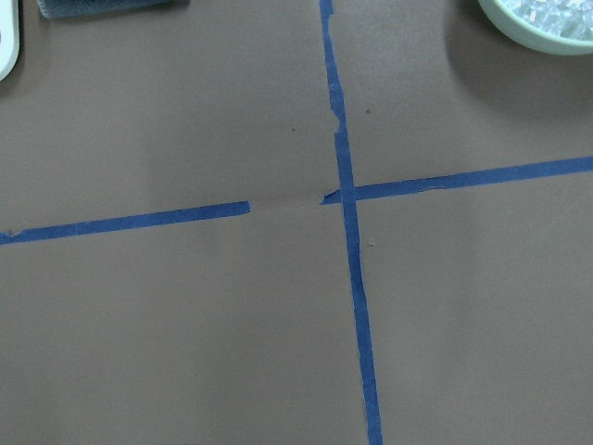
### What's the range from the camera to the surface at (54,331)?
13 in

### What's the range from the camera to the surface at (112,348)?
13 in

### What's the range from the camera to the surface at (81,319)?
13 in

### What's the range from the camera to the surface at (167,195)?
13 in

